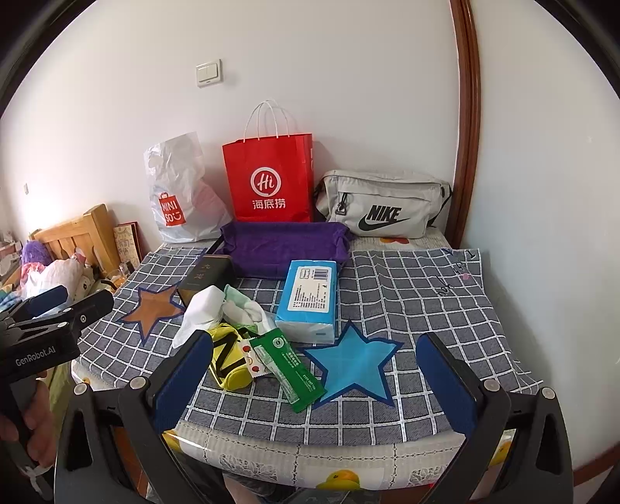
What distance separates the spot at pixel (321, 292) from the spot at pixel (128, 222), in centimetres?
100.1 centimetres
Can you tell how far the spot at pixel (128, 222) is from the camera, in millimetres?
837 millimetres
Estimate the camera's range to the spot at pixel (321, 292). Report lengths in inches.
15.6 inches
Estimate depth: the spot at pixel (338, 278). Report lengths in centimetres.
51.6 centimetres
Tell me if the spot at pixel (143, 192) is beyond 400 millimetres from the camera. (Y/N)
Y
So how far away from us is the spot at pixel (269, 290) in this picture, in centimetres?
49.1 centimetres
